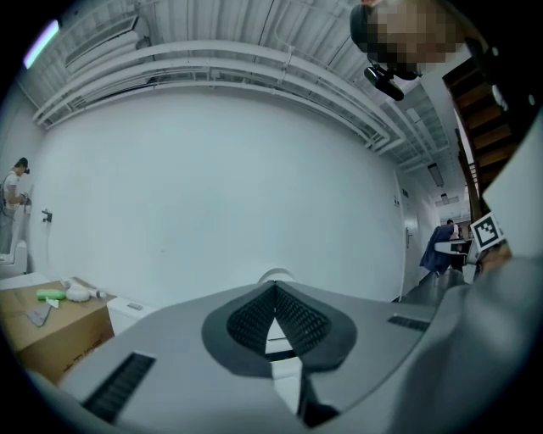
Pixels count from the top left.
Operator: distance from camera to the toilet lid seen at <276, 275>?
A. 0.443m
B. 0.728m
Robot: B
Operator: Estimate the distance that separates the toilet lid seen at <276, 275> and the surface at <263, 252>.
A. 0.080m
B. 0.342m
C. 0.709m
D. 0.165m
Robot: D
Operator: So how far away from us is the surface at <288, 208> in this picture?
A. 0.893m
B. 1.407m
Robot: A
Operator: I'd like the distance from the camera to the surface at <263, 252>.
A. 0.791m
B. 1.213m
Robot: A
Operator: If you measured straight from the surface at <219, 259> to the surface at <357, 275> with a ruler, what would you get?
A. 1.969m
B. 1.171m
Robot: B
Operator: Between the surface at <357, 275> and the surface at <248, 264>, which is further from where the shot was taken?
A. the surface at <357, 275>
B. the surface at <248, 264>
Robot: A
